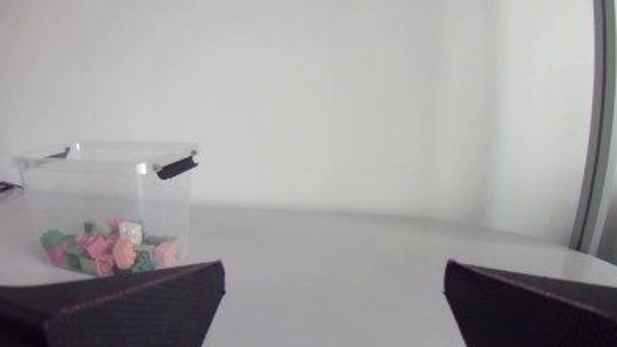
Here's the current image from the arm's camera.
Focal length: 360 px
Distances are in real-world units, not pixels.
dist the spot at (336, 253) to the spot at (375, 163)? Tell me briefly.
Straight line: 28.6 cm.
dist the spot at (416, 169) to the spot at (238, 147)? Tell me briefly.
Straight line: 41.4 cm.
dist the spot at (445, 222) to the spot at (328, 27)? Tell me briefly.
Straight line: 51.1 cm.
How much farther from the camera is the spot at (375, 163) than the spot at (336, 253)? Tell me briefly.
Around 21.2 cm deeper.
